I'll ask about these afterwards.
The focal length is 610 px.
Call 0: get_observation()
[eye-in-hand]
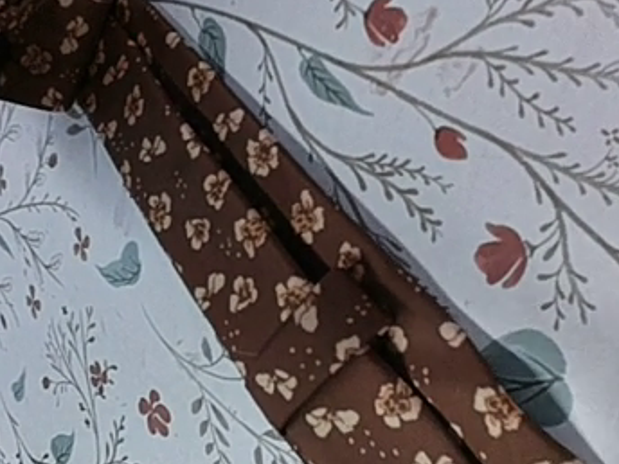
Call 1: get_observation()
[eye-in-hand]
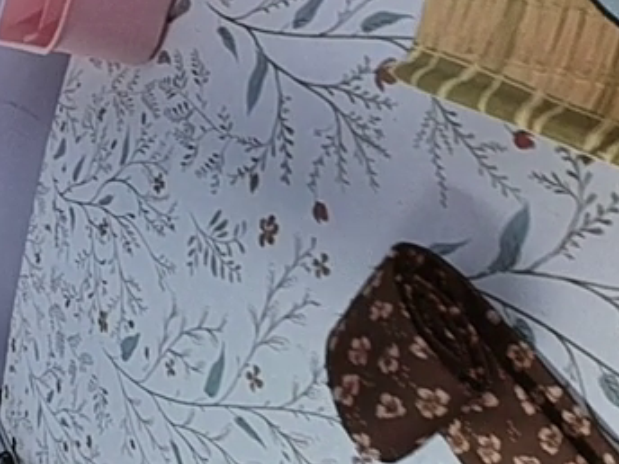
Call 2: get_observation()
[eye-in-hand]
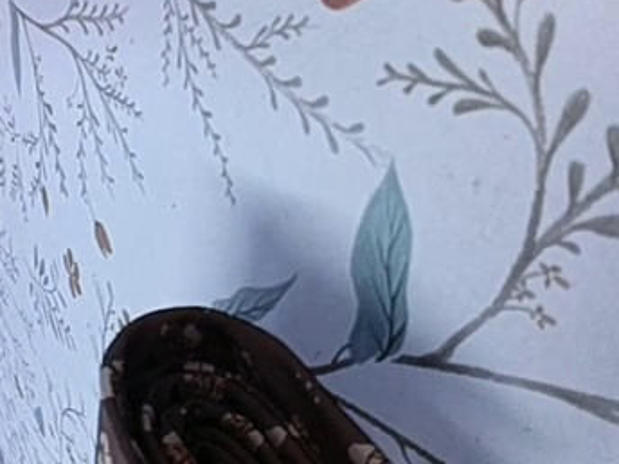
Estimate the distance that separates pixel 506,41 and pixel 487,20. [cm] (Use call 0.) ~0.6 centimeters
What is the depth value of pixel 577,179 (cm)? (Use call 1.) ~20.8 centimeters
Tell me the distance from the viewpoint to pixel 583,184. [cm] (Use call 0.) ~10.3 centimeters
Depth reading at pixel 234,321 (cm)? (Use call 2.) ~10.0 centimeters
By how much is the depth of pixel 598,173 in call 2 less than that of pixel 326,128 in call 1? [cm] 25.0 centimeters
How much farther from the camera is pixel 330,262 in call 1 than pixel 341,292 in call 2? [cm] 20.4 centimeters
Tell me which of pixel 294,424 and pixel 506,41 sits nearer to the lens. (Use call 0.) pixel 506,41
